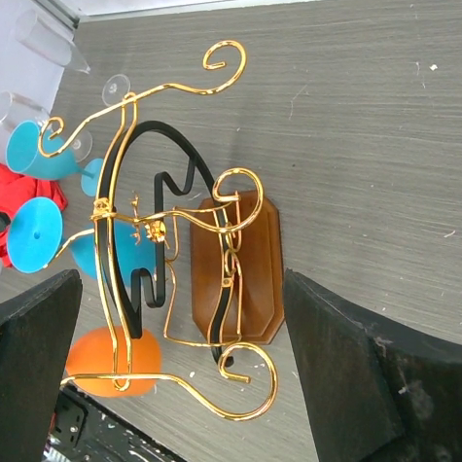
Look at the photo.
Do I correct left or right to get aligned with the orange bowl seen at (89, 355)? Left
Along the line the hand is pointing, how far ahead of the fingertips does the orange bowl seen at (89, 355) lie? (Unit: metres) 0.083m
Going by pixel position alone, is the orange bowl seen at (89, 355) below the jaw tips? Yes
